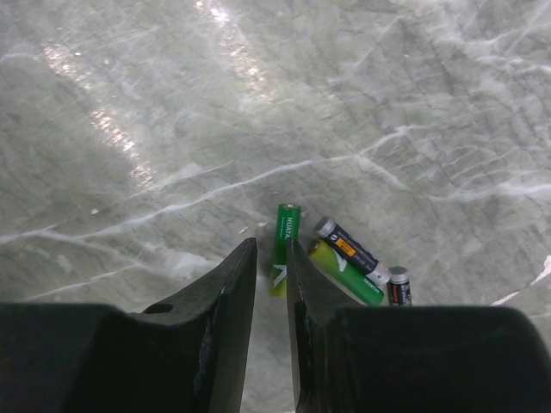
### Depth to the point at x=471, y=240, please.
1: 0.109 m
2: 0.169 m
2

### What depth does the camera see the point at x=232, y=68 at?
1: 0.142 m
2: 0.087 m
1

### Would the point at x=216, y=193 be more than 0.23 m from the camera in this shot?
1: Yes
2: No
2

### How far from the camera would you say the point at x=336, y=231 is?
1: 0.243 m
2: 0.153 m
2

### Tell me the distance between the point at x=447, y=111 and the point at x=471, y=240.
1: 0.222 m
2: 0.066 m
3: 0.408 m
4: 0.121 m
2

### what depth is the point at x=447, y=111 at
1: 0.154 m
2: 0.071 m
1

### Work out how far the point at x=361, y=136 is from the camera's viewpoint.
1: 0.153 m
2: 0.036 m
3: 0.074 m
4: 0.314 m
1

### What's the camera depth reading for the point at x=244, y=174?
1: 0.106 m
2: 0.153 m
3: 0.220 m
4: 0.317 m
2

